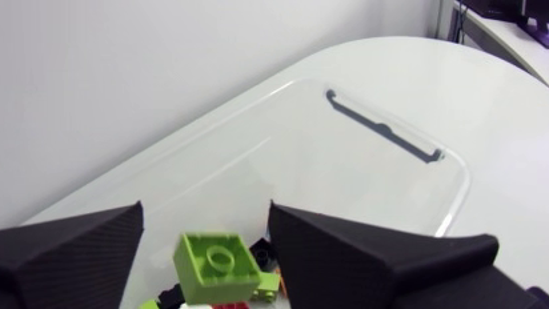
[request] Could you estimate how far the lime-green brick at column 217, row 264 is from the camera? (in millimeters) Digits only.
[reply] 130
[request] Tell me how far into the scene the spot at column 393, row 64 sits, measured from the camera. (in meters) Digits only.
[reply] 0.661
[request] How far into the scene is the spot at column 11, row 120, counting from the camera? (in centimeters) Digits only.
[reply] 29.2
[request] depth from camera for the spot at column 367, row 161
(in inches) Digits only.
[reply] 11.0
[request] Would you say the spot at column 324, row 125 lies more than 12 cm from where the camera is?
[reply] Yep
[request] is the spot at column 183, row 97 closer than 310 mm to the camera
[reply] Nope
